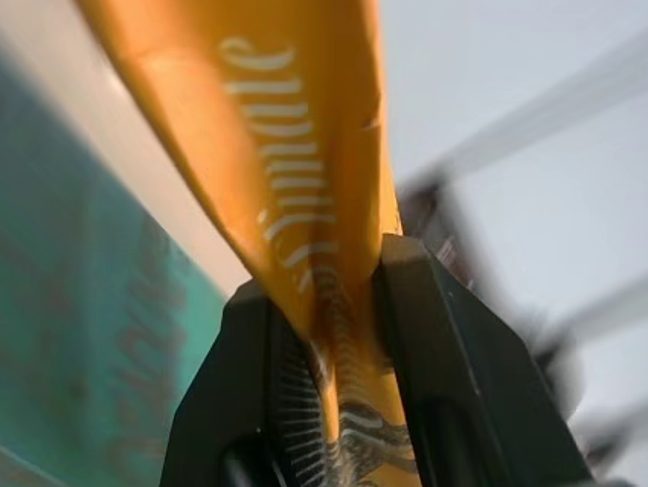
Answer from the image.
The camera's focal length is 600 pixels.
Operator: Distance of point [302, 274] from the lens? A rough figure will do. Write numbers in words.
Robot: Seven centimetres
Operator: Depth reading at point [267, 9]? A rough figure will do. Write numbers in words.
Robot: Six centimetres
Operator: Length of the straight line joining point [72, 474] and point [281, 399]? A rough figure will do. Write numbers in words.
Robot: Fourteen centimetres
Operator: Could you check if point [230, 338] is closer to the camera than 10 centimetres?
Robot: Yes
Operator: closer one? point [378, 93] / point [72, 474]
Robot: Point [378, 93]
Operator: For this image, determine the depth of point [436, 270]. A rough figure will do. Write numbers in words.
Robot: Eight centimetres
